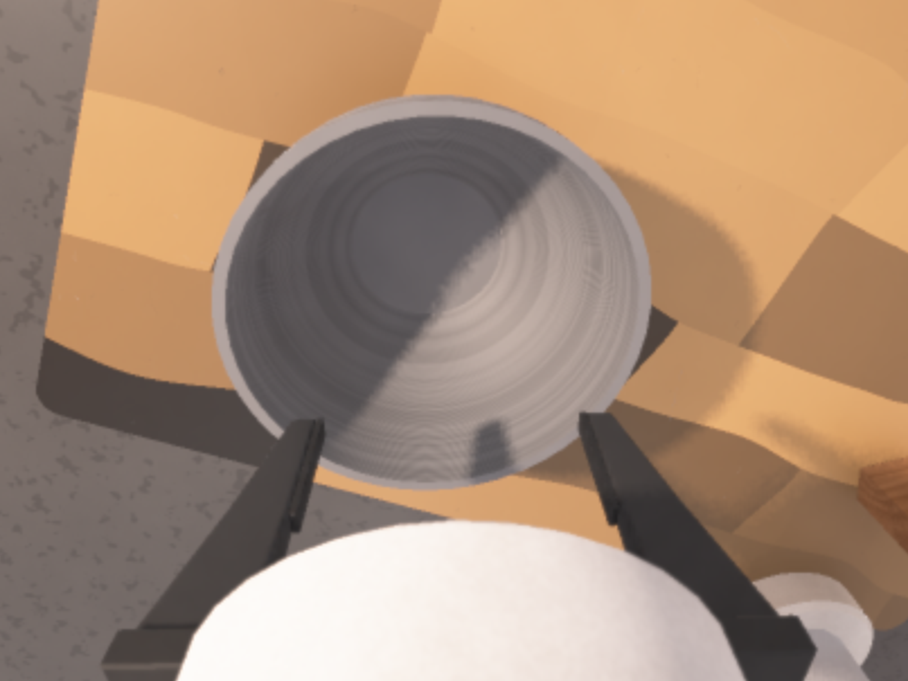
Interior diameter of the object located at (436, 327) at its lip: 11.3 cm
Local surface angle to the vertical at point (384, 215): 90 degrees
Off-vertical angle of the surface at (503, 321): 46 degrees
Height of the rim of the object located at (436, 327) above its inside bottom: 5.9 cm
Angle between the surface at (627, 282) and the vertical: 3 degrees
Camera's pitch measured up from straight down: 31 degrees
